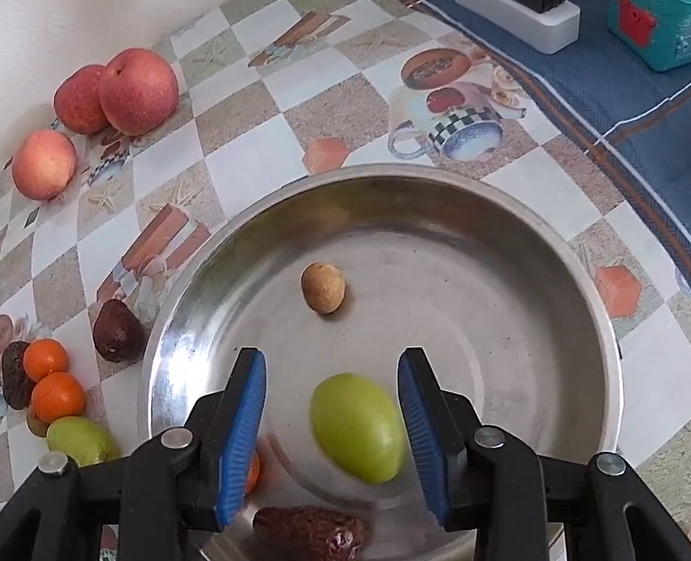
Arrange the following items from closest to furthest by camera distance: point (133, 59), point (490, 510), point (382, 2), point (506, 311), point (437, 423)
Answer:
1. point (490, 510)
2. point (437, 423)
3. point (506, 311)
4. point (133, 59)
5. point (382, 2)

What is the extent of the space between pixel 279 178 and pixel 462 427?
0.23 m

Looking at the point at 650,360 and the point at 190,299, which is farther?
the point at 190,299

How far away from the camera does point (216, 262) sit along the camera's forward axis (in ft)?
0.76

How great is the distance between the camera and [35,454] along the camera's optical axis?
0.24 meters

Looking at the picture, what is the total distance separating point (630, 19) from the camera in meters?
0.23

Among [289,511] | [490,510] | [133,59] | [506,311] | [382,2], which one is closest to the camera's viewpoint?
[490,510]

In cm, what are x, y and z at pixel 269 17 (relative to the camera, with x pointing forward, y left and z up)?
(36.8, 7.7, 27.2)

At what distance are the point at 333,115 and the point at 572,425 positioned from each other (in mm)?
245

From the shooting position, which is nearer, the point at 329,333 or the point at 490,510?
the point at 490,510

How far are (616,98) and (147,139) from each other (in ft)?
1.29

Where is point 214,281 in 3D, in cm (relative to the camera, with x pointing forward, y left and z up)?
(23.2, 7.5, -0.1)

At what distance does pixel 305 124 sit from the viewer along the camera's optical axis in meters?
0.28

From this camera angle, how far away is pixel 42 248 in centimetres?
31.5

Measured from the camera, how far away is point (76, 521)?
0.175 ft

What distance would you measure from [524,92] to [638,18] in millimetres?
134

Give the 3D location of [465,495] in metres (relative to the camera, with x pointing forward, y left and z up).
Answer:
(0.068, -0.022, -0.040)

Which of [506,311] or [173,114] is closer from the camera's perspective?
[506,311]

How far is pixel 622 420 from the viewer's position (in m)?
0.17

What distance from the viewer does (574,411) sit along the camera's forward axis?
168 mm

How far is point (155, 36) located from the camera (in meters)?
0.41

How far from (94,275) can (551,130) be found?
349 millimetres

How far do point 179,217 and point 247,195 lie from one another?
0.05 metres
